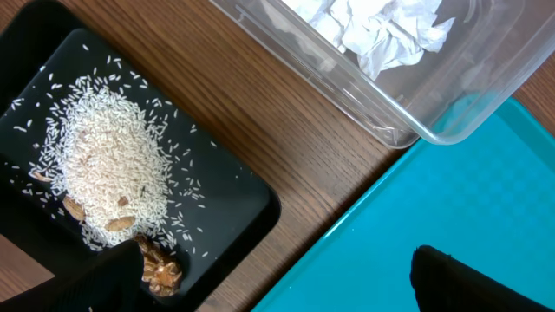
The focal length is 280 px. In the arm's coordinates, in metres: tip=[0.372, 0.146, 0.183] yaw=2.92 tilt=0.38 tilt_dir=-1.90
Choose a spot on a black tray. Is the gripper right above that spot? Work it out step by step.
Black tray: pixel (227, 201)
Going straight down, the gripper lands at: (270, 175)
Offset right in the picture ~ -0.043 m
Offset up in the picture ~ -0.026 m
Picture right, in the arm's axes = (cos(yaw), sin(yaw)) = (cos(2.92), sin(2.92)) = (-0.976, 0.220)
Picture up, in the arm's axes = (-sin(yaw), cos(yaw)) = (-0.220, -0.976)
Move = offset right * picture right + offset up * picture up = -0.043 * (-0.976, 0.220) + (-0.026) * (-0.220, -0.976) = (0.048, 0.016) m
Goal = tip + move = (0.372, 0.146) + (0.048, 0.016) = (0.420, 0.162) m
Length of the move = sqrt(0.048**2 + 0.016**2) = 0.051 m
Lined up (within 0.02 m)? 0.051 >= 0.02, so no
